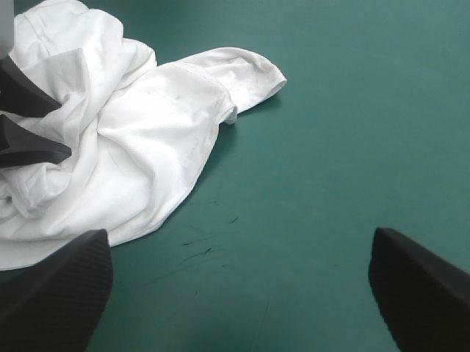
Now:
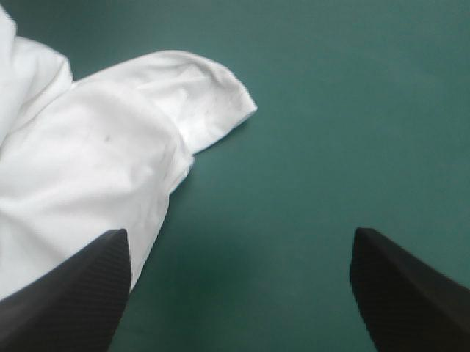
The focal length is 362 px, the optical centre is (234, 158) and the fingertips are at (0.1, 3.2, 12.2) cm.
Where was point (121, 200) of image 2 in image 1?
[185, 133]
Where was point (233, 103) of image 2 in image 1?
[268, 79]
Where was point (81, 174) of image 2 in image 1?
[159, 117]
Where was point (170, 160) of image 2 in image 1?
[221, 104]
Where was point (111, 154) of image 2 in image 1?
[180, 106]
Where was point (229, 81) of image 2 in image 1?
[266, 64]
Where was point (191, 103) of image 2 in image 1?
[238, 81]
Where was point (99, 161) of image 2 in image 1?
[171, 111]
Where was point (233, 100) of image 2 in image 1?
[269, 77]
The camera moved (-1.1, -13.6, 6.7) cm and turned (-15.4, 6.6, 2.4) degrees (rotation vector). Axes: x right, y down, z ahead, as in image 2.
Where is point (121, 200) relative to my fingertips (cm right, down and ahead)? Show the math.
Same point in image 1: (185, 133)
Lens distortion: small
With the camera's turn undone = (185, 133) rotated by (15.4, -6.6, -2.4) degrees = (134, 32)
Shift in y = 32 − 200 = -168 px
Pixels from centre = 32 − 158 = -126 px
Depth = (focal length × move down − pixels from centre × move ahead) ÷ shift = (362 × (-13.6) − (-126) × 6.7) ÷ (-168) = (-4923.2 − (-844.2)) ÷ (-168) = -4079 ÷ (-168) = 24.3 cm
Right of the camera = (x − centre x) × depth ÷ focal length = (121 − 234) × 24.3 ÷ 362 = -7.6 cm
Down from the camera = (y − centre y) × depth ÷ focal length = (200 − 158) × 24.3 ÷ 362 = 2.8 cm
From the fingertips = (right, down, depth) − fingertips = (-7.6, 2.8, 24.3) − (0.1, 3.2, 12.2) = (-7.7, -0.4, 12.1) cm
Between the fingers? no
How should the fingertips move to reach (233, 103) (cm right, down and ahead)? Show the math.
Same point in image 1: (268, 79)
Lens distortion: small
With the camera's turn undone = (268, 79) rotated by (15.4, -6.6, -2.4) degrees = (221, -32)
Shift in y = -32 − 103 = -135 px
Pixels from centre = -32 − 158 = -190 px
Depth = (focal length × move down − pixels from centre × move ahead) ÷ shift = (362 × (-13.6) − (-190) × 6.7) ÷ (-135) = (-4923.2 − (-1273)) ÷ (-135) = -3650.2 ÷ (-135) = 27.0 cm
Right of the camera = (x − centre x) × depth ÷ focal length = (233 − 234) × 27.0 ÷ 362 = -0.1 cm
Down from the camera = (y − centre y) × depth ÷ focal length = (103 − 158) × 27.0 ÷ 362 = -4.1 cm
From the fingertips = (right, down, depth) − fingertips = (-0.1, -4.1, 27.0) − (0.1, 3.2, 12.2) = (-0.2, -7.3, 14.8) cm
Between the fingers? no
